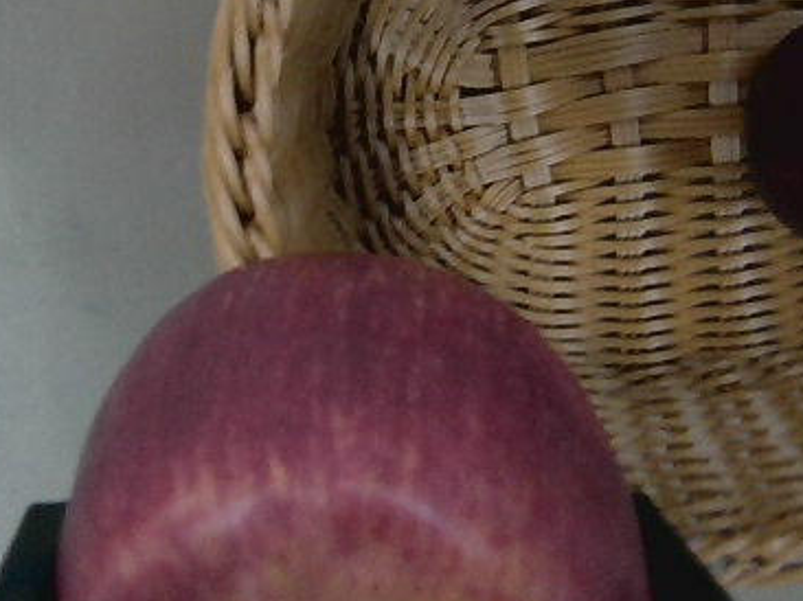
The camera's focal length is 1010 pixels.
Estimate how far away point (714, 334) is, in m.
0.318
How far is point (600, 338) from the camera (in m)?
0.315
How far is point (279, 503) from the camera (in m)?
0.112
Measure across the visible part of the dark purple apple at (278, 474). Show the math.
True size ≈ 6.9 cm
Edges: (77, 474), (621, 474)
Size in pixels = 621 - 77 = 544 px
